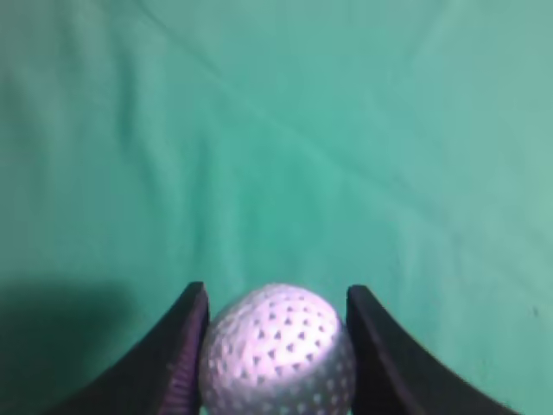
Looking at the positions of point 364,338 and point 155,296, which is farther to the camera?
point 155,296

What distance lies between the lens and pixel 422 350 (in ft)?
0.28

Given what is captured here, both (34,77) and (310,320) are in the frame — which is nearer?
(310,320)

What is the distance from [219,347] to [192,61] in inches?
8.20

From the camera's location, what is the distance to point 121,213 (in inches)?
10.43

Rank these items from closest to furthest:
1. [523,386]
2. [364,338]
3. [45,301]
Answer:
1. [364,338]
2. [523,386]
3. [45,301]

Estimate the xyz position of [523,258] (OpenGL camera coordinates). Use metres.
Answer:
(0.140, -0.038, -0.245)

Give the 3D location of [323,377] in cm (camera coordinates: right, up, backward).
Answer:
(1.0, -4.0, -9.3)

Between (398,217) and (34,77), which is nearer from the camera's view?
(398,217)

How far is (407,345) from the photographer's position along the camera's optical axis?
0.09 meters

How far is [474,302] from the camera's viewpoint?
0.808 feet

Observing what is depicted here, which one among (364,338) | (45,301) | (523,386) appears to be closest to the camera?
(364,338)

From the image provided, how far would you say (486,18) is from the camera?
0.25 meters

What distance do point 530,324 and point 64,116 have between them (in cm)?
30.5

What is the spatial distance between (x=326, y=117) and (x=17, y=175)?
0.20m

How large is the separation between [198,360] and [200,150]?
0.594ft

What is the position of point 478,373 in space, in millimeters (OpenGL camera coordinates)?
(114, -103, -245)

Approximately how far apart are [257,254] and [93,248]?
0.337 ft

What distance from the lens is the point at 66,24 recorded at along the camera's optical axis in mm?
271

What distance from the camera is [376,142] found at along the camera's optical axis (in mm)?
253

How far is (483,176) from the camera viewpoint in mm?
248

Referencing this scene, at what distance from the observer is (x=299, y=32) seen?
0.26 m

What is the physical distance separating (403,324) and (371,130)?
115mm
